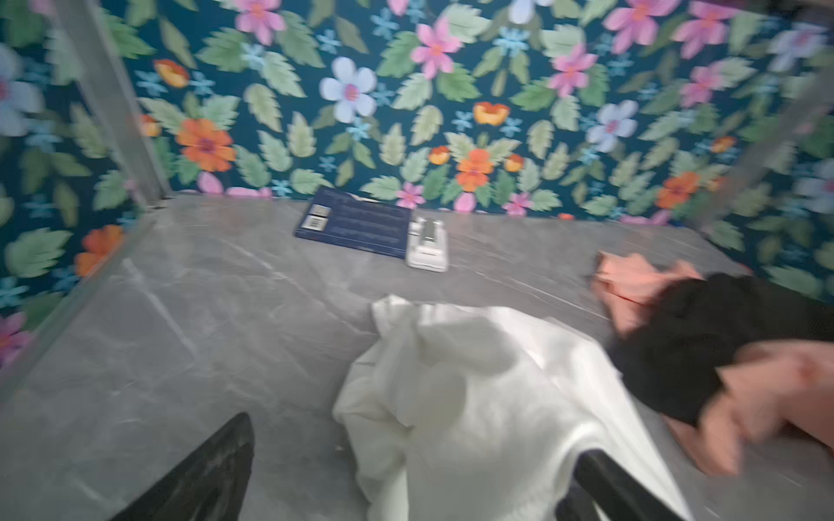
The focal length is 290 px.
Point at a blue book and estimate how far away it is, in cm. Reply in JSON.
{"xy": [343, 221], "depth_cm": 50.8}
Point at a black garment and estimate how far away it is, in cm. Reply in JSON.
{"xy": [725, 311], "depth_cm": 38.8}
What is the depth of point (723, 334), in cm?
37.1
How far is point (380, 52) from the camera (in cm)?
45.3
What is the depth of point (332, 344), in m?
0.350
